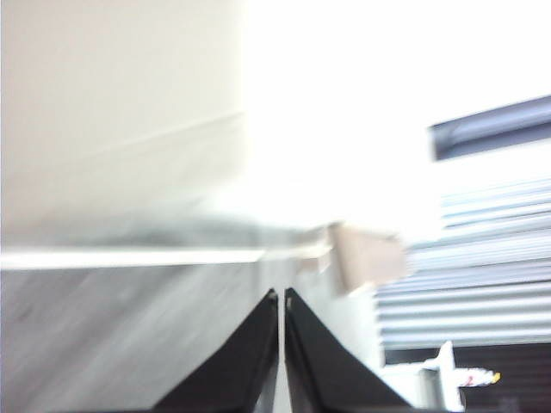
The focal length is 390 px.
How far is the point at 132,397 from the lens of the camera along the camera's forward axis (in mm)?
275

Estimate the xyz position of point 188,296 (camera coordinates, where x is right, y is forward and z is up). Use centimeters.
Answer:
(-8.2, 34.2, -7.8)

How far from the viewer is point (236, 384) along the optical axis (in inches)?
2.85

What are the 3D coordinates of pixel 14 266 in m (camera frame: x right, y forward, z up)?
(-0.150, 0.220, -0.033)

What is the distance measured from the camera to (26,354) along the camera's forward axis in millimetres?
218

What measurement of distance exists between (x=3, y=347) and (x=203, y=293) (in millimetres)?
171

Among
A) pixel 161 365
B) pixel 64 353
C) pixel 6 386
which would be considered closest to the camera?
pixel 6 386

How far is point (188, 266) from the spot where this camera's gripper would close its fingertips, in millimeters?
243

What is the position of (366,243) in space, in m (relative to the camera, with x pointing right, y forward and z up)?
(0.036, 0.169, -0.016)

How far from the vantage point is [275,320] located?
0.10 m

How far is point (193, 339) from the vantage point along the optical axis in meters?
0.34

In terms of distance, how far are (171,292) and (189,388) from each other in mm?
267

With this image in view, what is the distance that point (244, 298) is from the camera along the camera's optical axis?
0.42m

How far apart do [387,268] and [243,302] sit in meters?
0.25

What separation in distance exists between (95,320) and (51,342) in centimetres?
3.1

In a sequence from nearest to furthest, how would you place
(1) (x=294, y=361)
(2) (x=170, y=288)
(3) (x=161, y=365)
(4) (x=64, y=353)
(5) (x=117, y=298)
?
(1) (x=294, y=361), (4) (x=64, y=353), (5) (x=117, y=298), (3) (x=161, y=365), (2) (x=170, y=288)

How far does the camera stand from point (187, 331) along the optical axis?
0.33m

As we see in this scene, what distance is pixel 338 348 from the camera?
3.34 inches

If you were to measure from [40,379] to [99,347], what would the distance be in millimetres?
41

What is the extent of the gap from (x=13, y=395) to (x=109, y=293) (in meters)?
0.08

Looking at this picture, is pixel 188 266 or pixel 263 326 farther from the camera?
pixel 188 266

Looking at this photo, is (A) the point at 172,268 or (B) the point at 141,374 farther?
(A) the point at 172,268

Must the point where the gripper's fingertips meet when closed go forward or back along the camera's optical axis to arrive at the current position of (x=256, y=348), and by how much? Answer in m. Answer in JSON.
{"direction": "back", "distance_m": 0.038}

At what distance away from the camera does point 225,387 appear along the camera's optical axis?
0.07 metres

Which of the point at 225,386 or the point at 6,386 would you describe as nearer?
the point at 225,386

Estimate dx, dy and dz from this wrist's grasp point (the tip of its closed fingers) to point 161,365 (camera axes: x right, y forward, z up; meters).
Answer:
(-0.094, 0.180, -0.093)
